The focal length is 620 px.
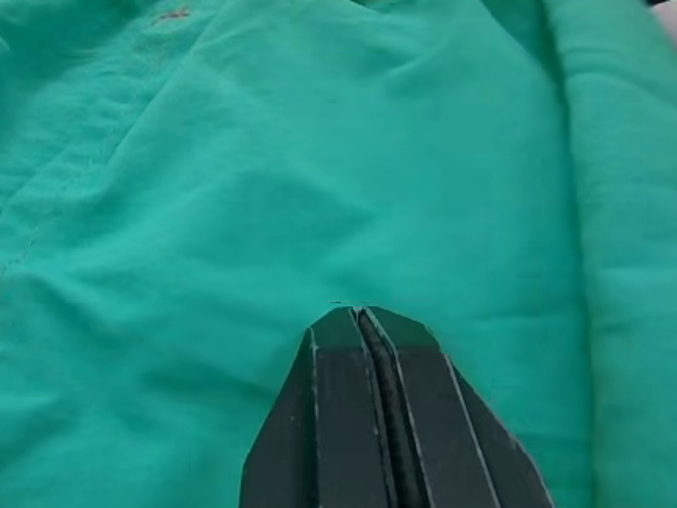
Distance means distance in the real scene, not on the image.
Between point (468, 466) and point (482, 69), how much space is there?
0.300 feet

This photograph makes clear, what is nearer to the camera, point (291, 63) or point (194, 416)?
point (194, 416)

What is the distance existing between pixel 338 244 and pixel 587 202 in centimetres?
4.0

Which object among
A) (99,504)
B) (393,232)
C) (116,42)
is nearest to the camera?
(99,504)

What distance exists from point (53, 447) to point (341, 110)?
83mm

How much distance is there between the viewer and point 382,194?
0.12m

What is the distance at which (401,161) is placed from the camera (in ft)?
0.39

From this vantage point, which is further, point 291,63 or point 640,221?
point 291,63

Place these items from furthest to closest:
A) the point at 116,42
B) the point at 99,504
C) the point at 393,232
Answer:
1. the point at 116,42
2. the point at 393,232
3. the point at 99,504

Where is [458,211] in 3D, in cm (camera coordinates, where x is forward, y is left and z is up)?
(11.1, -2.1, 0.7)

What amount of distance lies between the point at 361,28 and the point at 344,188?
4.8 centimetres

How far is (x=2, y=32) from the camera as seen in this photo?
0.473ft

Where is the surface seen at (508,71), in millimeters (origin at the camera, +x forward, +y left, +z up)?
(128, -34, 37)

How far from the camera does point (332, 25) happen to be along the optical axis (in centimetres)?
14.4

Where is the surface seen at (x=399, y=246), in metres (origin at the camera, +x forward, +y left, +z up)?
(0.108, -0.010, 0.001)

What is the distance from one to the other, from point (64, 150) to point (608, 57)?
4.29 inches

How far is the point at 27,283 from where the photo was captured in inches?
3.89

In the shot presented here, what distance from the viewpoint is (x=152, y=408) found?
8.7 centimetres

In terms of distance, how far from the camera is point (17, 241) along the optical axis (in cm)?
10.7

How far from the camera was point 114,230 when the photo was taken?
0.11m

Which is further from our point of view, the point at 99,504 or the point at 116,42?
the point at 116,42

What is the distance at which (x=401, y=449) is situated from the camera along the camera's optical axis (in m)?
0.06

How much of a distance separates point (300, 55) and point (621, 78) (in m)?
0.07
